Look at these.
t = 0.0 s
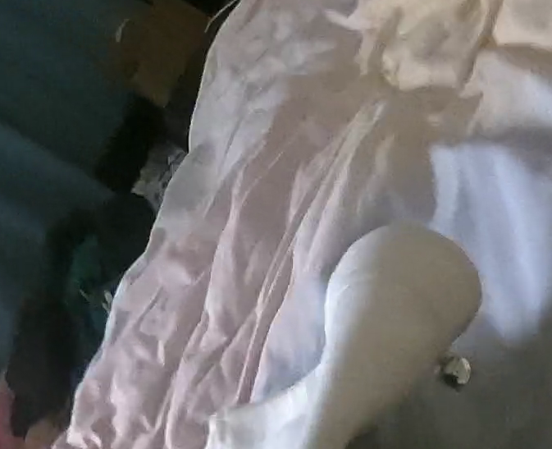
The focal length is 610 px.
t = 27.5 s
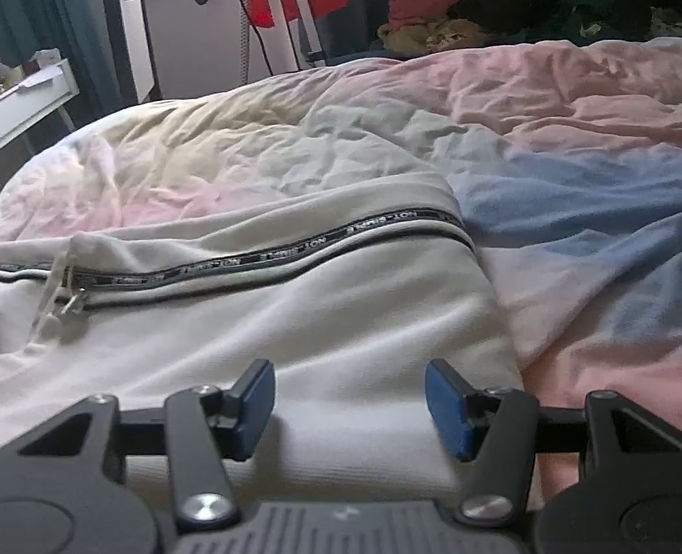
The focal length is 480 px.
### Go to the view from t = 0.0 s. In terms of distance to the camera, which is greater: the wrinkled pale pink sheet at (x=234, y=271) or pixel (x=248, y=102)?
pixel (x=248, y=102)

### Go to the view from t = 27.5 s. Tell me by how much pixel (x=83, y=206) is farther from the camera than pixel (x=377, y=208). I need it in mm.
221

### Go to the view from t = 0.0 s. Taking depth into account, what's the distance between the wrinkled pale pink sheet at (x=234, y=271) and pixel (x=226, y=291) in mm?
15

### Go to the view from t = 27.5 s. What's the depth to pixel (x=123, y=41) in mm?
976

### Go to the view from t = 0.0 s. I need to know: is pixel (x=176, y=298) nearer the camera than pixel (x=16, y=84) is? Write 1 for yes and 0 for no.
1

